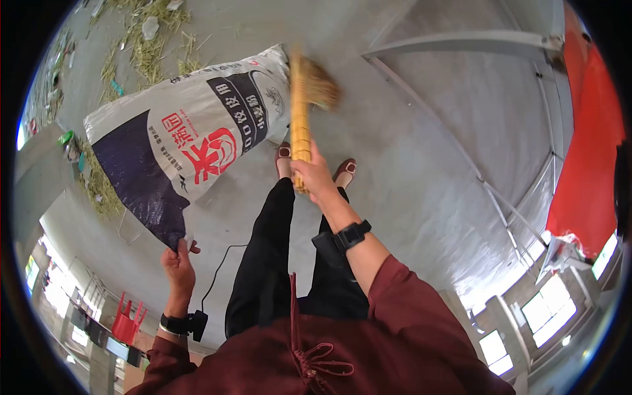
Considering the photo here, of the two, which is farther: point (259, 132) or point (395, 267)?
point (259, 132)

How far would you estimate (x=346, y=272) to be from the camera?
0.372 metres

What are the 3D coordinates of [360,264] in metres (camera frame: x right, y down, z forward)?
(0.066, 0.127, 0.334)

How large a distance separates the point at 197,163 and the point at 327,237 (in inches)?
11.75

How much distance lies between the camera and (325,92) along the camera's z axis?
777 millimetres

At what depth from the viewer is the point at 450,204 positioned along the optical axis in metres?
1.301

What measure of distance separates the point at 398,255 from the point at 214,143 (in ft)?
4.923

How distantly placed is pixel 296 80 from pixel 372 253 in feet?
1.845

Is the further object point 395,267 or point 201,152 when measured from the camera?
point 201,152

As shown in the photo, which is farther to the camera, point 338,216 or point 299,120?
point 299,120

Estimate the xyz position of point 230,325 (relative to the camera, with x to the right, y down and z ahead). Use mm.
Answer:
(-225, 328, 376)

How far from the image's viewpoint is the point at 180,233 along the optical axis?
306mm

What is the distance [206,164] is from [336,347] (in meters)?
0.399

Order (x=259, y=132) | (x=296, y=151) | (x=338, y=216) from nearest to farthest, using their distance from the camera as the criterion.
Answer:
(x=338, y=216)
(x=296, y=151)
(x=259, y=132)

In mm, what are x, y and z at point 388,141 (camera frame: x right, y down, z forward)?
(342, -256, 982)

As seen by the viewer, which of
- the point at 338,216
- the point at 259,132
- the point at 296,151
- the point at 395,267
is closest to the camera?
the point at 395,267

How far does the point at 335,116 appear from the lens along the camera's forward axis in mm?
870

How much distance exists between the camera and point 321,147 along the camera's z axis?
0.918m

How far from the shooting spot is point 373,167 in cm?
104.8

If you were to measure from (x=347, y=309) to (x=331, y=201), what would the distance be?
291 mm

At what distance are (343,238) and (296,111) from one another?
0.337 m

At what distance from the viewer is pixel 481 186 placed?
48.13 inches

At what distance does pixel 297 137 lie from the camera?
0.441m
